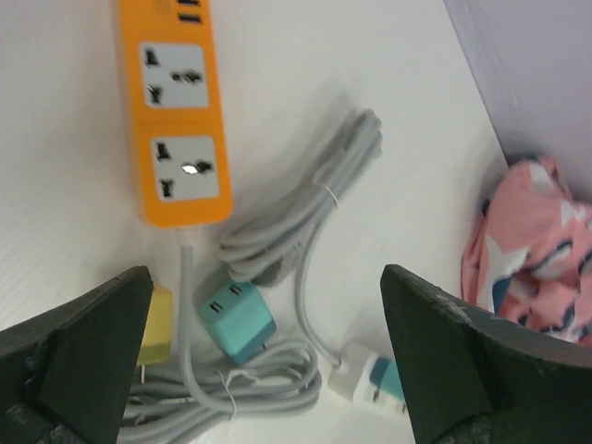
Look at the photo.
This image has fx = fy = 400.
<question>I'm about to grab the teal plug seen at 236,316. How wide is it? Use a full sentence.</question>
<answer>To fit around the teal plug seen at 236,316, the fingers should spread 4 centimetres.</answer>
